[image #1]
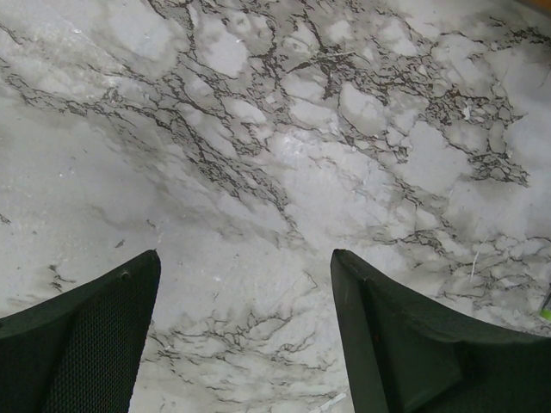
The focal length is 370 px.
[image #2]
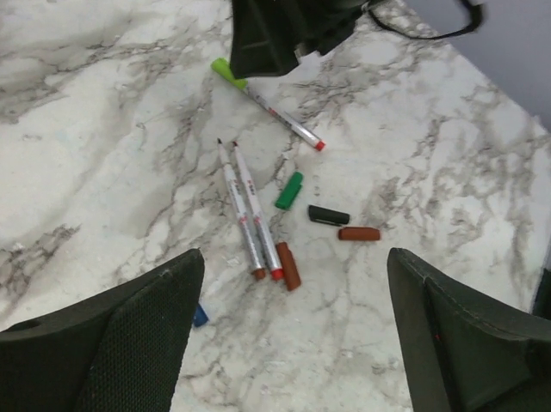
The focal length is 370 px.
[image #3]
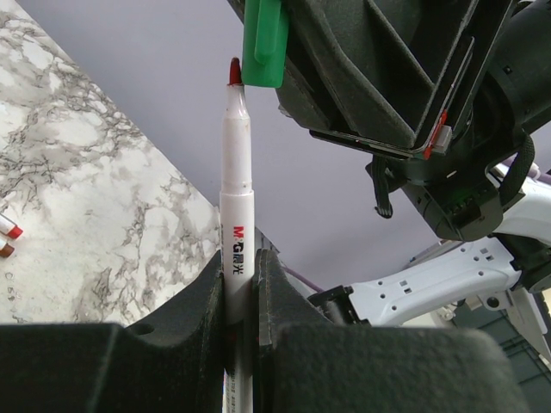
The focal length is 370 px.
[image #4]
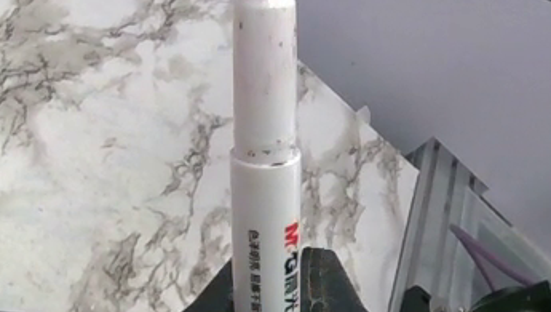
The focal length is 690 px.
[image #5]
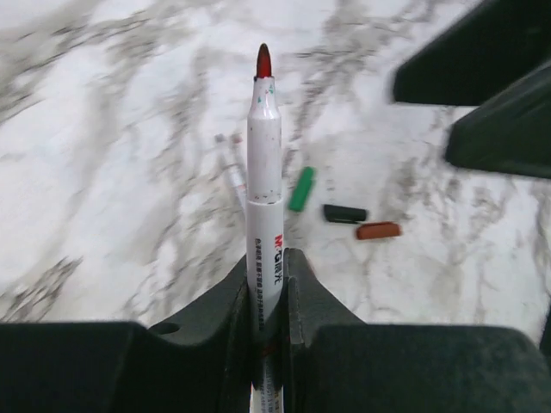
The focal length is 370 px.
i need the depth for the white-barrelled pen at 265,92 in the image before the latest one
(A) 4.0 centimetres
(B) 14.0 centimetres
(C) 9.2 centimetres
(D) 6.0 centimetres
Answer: (C) 9.2 centimetres
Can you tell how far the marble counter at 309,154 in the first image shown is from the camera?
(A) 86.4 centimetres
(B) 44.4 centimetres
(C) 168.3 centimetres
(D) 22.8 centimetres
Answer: (D) 22.8 centimetres
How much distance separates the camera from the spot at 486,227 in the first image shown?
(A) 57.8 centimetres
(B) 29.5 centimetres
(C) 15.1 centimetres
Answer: (B) 29.5 centimetres
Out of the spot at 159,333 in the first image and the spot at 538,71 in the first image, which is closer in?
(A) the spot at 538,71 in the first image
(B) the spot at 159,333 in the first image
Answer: (B) the spot at 159,333 in the first image
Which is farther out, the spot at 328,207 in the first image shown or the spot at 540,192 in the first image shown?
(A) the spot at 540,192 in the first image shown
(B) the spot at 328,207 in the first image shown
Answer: (A) the spot at 540,192 in the first image shown
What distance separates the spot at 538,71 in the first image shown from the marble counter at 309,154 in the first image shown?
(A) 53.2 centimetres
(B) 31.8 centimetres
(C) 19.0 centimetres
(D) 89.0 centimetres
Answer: (C) 19.0 centimetres
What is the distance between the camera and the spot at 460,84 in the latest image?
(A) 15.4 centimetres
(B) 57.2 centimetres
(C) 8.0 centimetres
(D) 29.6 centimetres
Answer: (A) 15.4 centimetres
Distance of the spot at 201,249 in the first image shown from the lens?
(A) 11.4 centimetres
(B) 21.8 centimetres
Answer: (B) 21.8 centimetres
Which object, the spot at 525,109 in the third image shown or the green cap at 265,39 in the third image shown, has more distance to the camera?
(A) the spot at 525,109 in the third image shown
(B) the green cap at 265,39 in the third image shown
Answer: (A) the spot at 525,109 in the third image shown
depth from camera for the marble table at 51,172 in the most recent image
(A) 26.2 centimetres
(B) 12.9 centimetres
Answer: (A) 26.2 centimetres
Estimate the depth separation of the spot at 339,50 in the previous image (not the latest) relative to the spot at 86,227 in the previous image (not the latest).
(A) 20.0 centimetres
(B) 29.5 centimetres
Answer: (B) 29.5 centimetres
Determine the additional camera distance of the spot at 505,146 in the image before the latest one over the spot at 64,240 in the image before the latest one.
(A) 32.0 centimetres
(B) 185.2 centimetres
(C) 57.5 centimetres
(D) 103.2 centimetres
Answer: (A) 32.0 centimetres
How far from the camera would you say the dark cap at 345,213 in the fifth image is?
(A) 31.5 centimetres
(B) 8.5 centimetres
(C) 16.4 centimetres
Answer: (A) 31.5 centimetres
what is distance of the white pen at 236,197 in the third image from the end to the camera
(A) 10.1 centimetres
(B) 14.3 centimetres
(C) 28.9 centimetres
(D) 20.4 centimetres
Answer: (A) 10.1 centimetres
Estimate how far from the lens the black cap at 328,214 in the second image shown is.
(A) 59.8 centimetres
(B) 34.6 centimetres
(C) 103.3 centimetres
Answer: (B) 34.6 centimetres
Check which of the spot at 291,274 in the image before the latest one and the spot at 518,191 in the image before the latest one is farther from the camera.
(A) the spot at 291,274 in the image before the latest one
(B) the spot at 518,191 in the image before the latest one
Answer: (B) the spot at 518,191 in the image before the latest one
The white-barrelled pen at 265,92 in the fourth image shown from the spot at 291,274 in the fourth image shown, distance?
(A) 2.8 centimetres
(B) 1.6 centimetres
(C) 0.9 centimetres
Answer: (A) 2.8 centimetres
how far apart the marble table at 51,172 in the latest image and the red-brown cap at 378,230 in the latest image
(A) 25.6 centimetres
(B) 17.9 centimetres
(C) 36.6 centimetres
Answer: (A) 25.6 centimetres
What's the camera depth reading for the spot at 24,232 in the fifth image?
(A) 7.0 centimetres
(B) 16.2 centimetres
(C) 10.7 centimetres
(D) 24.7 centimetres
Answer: (D) 24.7 centimetres
